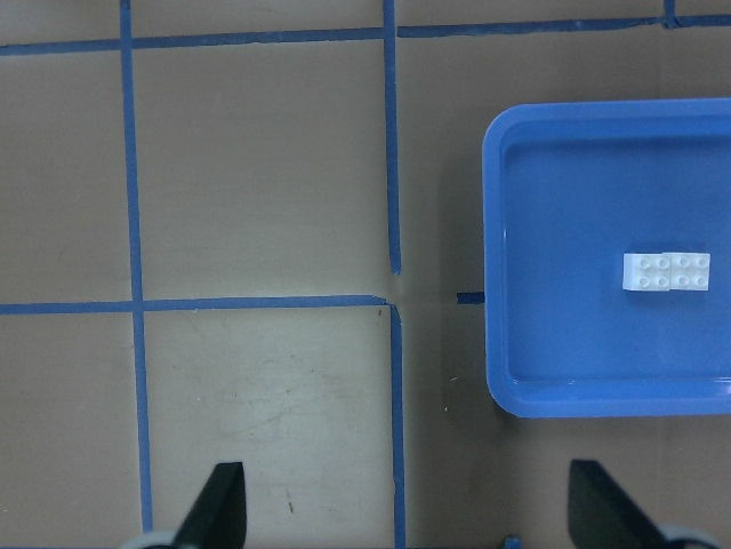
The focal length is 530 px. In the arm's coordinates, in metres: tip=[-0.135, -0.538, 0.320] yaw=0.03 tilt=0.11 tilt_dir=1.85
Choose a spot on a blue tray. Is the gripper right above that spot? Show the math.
Blue tray: at (589, 182)
Where the gripper would land: (395, 336)
Offset right in the image ≈ 0.176 m
Offset up in the image ≈ 0.135 m
Image right, in the arm's axes = (cos(yaw), sin(yaw)) = (cos(0.03), sin(0.03)) = (1.000, 0.030)
Image up, in the arm's axes = (-sin(yaw), cos(yaw)) = (-0.030, 1.000)
Move = offset right × image right + offset up × image up = 0.176 × (1.000, 0.030) + 0.135 × (-0.030, 1.000) = (0.172, 0.140) m
New position = tip + move = (-0.135, -0.538) + (0.172, 0.140) = (0.037, -0.398) m
Length of the move = √(0.172² + 0.140²) = 0.222 m
Lined up (within 0.02 m)? 0.222 ≥ 0.02, so no
